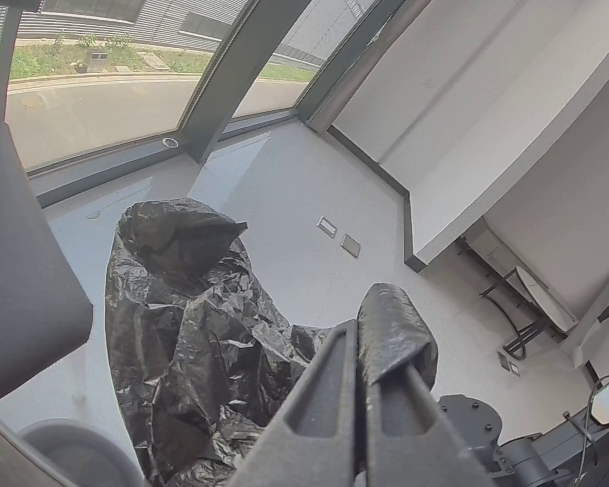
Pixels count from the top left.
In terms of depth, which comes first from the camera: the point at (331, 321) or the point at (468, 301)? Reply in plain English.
The point at (331, 321), it seems.

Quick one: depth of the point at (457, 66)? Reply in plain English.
7 ft, roughly.

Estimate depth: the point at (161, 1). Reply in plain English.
About 2 ft.

